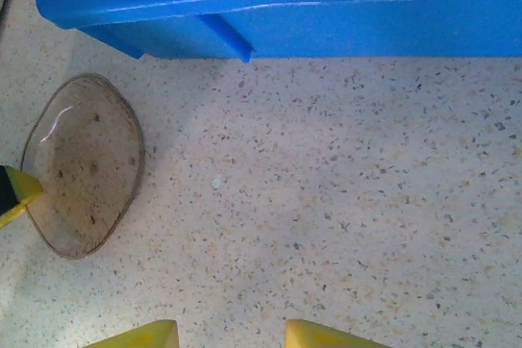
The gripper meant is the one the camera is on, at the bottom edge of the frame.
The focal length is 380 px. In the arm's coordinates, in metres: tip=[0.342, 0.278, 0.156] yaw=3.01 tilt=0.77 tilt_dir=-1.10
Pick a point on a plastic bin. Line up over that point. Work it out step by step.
Plastic bin: pixel (276, 4)
Going straight down, the gripper lands at: (349, 291)
Gap right in the image ≈ -0.003 m
Gap up in the image ≈ 0.120 m
Image right, in the arm's axes = (cos(yaw), sin(yaw)) = (cos(3.01), sin(3.01)) = (-0.991, 0.131)
Image up, in the arm's axes = (-sin(yaw), cos(yaw)) = (-0.131, -0.991)
Move = gap right × image right + gap up × image up = -0.003 × (-0.991, 0.131) + 0.120 × (-0.131, -0.991) = (-0.013, -0.119) m
Goal = tip + move = (0.342, 0.278) + (-0.013, -0.119) = (0.329, 0.159) m
Length of the move = √((-0.013)² + (-0.119)²) = 0.120 m
Lined up before moving (within 0.02 m)? 0.120 ≥ 0.02, so no
